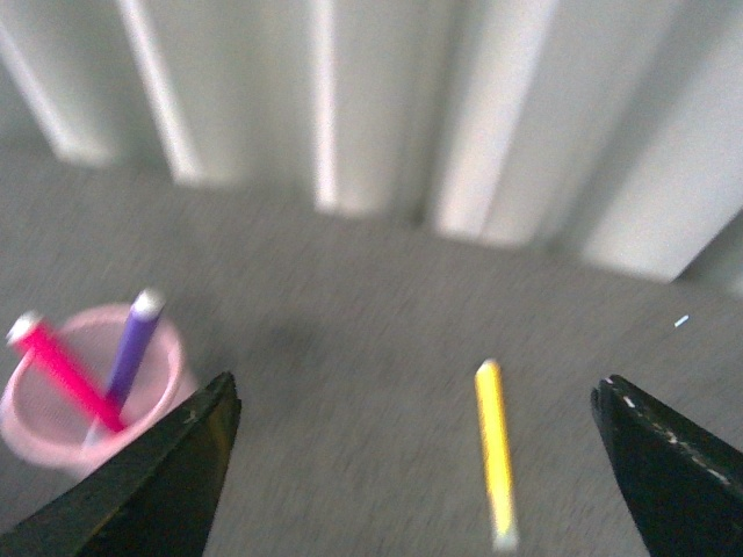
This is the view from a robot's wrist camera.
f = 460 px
how much sideways and how much vertical for the gripper to target the pink cup at (44, 428)
A) right 7.5 inches; down 5.0 inches
B) left 7.5 inches; down 5.0 inches
C) right 7.5 inches; up 5.0 inches
D) left 7.5 inches; up 5.0 inches
B)
how far the pink pen at (29, 335) from gripper fingers
A) 8.1 inches
B) 4.0 inches
A)
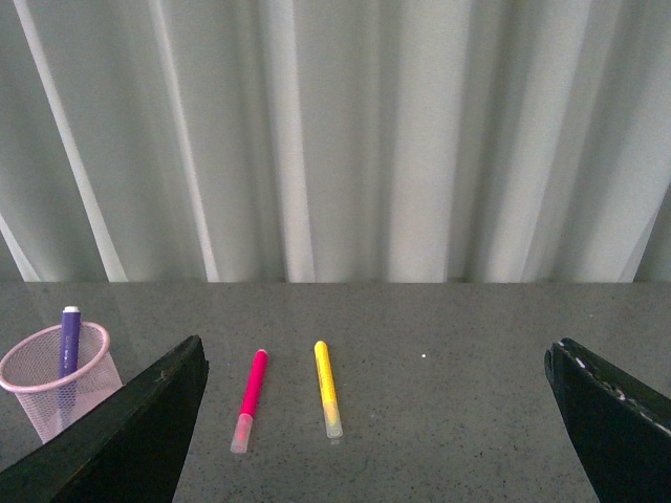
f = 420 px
how much sideways and how much vertical for the gripper to target the pink pen at (241, 437)
A) left 3.9 inches; down 11.2 inches
B) right 3.9 inches; up 11.2 inches
C) left 3.9 inches; up 11.2 inches
D) right 3.9 inches; down 11.2 inches
A)
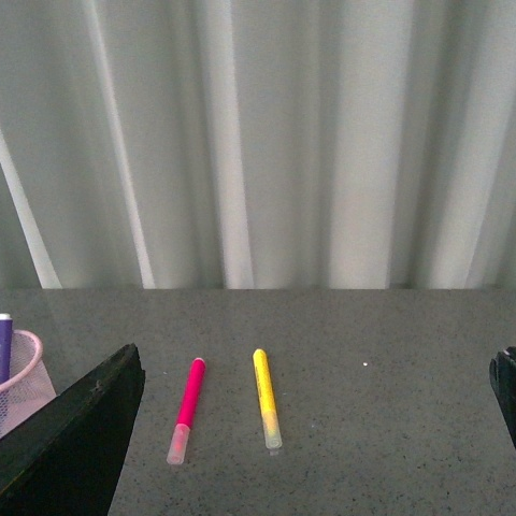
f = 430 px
how much sideways and how much vertical for the gripper to target the pink pen at (181, 435)
A) right 4.0 inches; down 11.1 inches
B) left 4.0 inches; up 11.1 inches
C) right 4.0 inches; up 11.1 inches
D) left 4.0 inches; down 11.1 inches
D)
